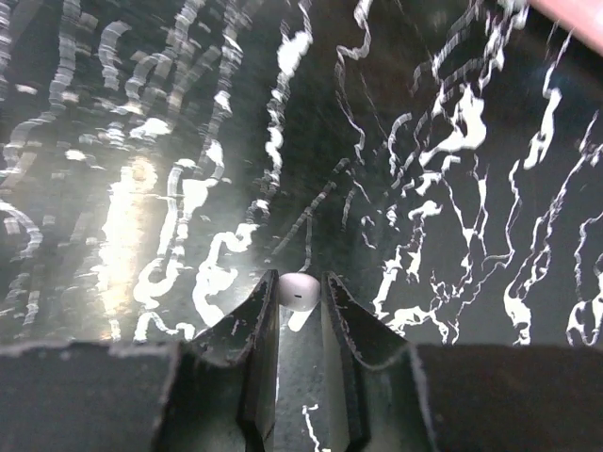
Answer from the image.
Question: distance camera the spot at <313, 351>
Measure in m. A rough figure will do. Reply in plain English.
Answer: Its depth is about 0.27 meters.

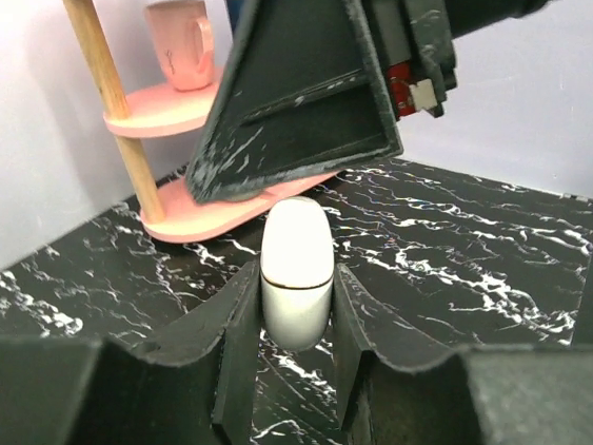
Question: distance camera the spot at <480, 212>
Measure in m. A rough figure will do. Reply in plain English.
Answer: Its depth is about 0.62 meters.

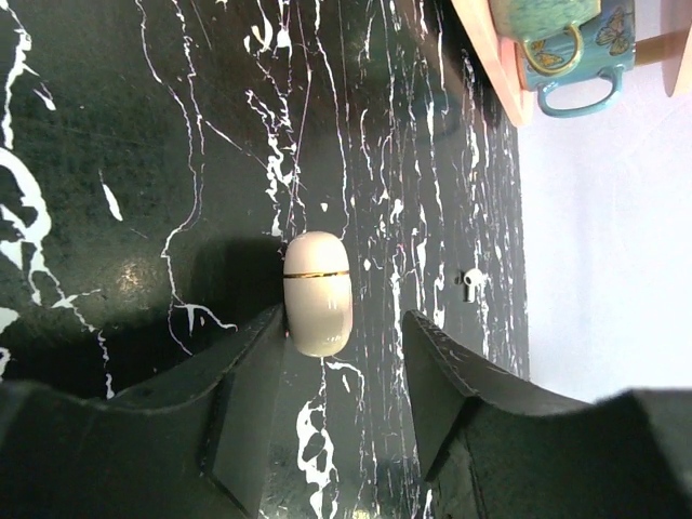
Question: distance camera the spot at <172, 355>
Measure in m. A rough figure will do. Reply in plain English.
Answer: Its depth is about 0.13 meters.

